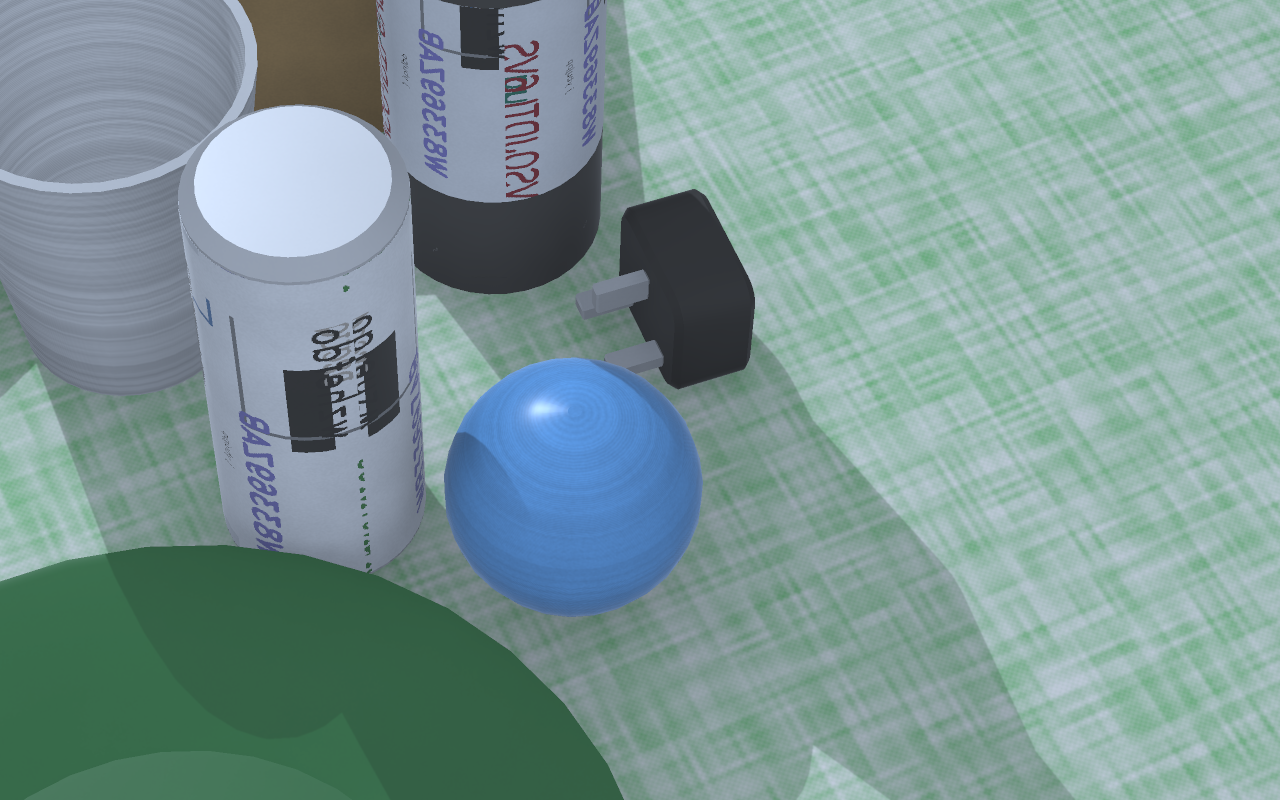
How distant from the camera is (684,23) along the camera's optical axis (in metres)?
0.903

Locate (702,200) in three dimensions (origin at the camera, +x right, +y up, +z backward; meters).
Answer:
(0.017, 0.054, -0.813)

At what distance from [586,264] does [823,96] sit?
9.5 centimetres

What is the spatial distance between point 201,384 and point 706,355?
5.41 inches

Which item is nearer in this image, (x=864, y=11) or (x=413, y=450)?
(x=413, y=450)

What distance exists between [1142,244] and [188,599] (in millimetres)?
291

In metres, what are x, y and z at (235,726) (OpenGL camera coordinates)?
(-0.101, -0.081, -0.751)

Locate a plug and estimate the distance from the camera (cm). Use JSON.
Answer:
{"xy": [678, 292], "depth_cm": 79.5}

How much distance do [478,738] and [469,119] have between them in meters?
0.161

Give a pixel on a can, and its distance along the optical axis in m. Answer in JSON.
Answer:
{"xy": [308, 332], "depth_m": 0.692}

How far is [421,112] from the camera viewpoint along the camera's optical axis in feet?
2.584

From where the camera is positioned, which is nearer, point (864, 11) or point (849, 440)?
point (849, 440)

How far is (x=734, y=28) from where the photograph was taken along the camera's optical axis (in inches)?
35.53

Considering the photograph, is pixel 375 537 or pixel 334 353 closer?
pixel 334 353

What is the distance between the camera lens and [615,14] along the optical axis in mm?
904

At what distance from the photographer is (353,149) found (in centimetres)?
69.5

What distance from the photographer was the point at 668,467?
29.22 inches

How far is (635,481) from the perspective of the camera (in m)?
0.735

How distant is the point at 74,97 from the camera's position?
808 mm
